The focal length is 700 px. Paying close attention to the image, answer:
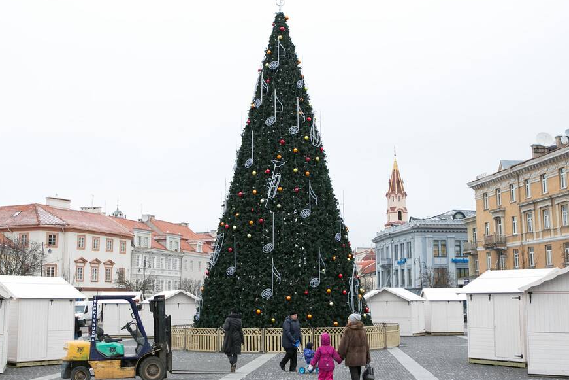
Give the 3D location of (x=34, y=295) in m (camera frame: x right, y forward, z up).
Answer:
(-7.18, 19.95, -3.02)

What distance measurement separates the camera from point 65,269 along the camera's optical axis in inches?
2549

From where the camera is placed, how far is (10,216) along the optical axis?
6711cm

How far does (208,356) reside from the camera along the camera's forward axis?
74.9ft

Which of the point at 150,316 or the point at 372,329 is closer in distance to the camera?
the point at 372,329

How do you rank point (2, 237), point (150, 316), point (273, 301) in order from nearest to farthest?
point (273, 301) < point (150, 316) < point (2, 237)

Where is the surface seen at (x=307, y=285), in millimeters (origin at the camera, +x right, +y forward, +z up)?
(791, 24158, -3304)

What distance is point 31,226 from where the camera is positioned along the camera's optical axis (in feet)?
213

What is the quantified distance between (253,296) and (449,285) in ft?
181

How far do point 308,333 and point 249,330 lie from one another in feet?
6.61

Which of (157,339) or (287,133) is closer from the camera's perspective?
(157,339)

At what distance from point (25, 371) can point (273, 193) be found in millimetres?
10174

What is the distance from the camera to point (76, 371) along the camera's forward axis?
50.9ft

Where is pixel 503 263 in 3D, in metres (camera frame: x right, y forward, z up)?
(17.94, 57.22, -6.05)

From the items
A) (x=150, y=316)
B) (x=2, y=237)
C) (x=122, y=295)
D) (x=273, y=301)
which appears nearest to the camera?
(x=122, y=295)

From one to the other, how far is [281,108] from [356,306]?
7.72 metres

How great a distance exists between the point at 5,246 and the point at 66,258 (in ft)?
54.8

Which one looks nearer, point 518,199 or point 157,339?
point 157,339

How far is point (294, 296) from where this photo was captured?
78.6ft

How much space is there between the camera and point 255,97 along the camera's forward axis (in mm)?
26482

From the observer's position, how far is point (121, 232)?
73871 millimetres

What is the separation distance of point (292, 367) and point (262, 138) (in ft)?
32.8

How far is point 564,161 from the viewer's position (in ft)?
158
